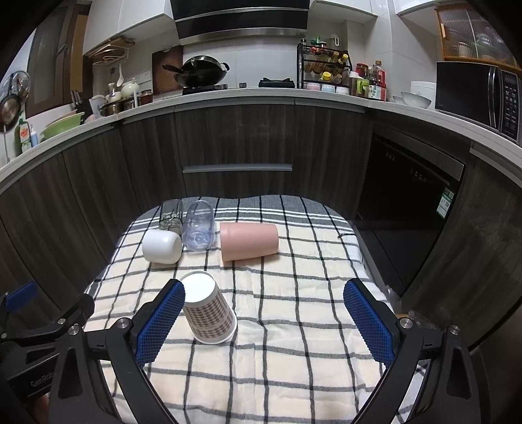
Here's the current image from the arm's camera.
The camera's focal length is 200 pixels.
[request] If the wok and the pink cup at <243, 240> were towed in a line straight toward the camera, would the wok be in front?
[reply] no
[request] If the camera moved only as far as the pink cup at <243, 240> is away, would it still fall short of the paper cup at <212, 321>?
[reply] no
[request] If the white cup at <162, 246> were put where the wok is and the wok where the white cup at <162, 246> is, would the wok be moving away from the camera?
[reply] no
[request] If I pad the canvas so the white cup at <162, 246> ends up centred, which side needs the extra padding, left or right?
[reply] left
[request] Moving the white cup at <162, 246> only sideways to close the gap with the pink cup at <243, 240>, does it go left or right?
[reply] right
